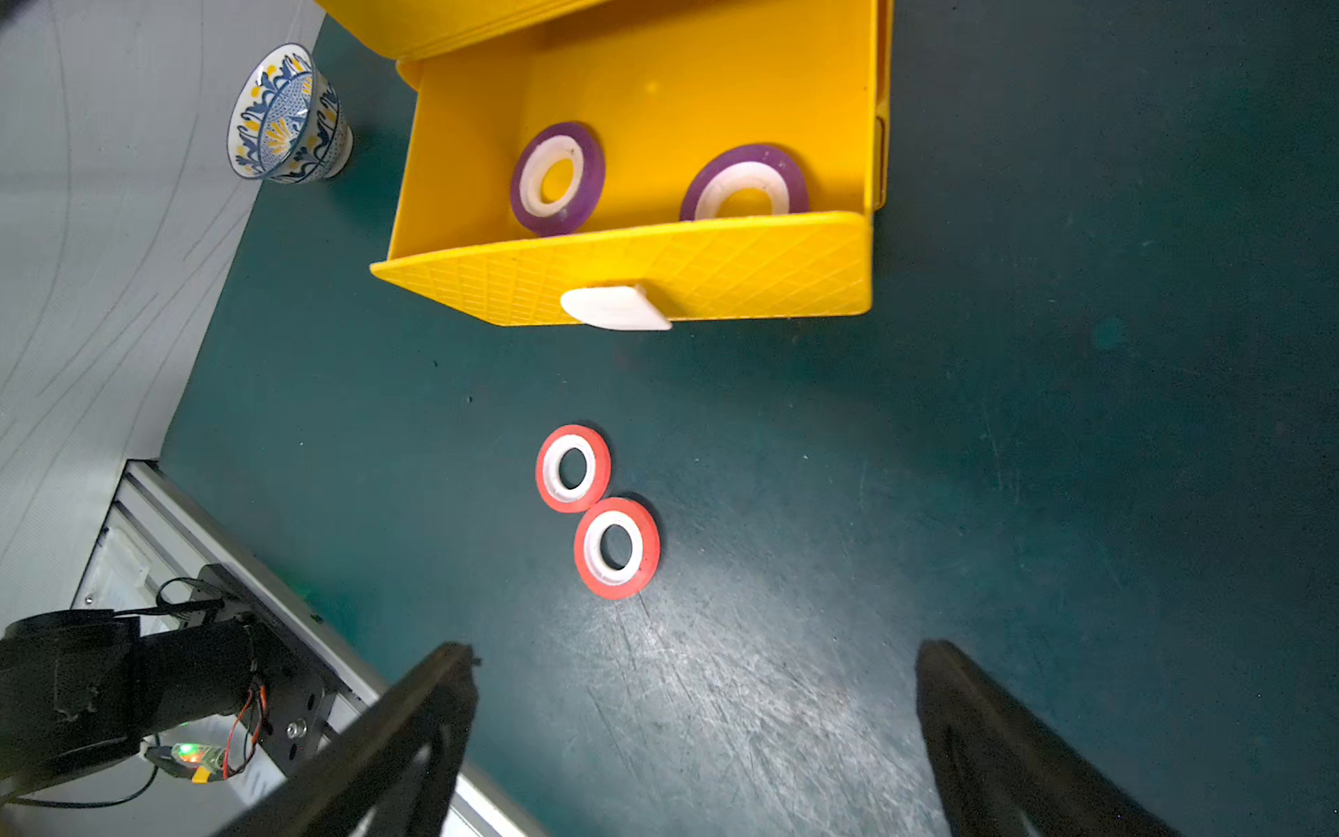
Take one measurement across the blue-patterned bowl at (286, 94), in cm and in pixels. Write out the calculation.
Actual size ≈ 12.0 cm
Opposite edges: (285, 183), (300, 45)
Size in pixels = √((300 − 285)² + (183 − 45)²) = 139 px
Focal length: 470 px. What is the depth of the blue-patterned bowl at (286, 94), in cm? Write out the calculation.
Distance from the camera = focal length × actual size / size in pixels = 470 × 12.0 / 139 = 40.6 cm
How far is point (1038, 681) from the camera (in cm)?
20.3
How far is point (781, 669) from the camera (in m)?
0.240
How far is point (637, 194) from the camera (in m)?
0.219
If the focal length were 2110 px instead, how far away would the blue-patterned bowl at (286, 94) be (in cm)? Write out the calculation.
Distance from the camera = focal length × actual size / size in pixels = 2110 × 12.0 / 139 = 182.2 cm
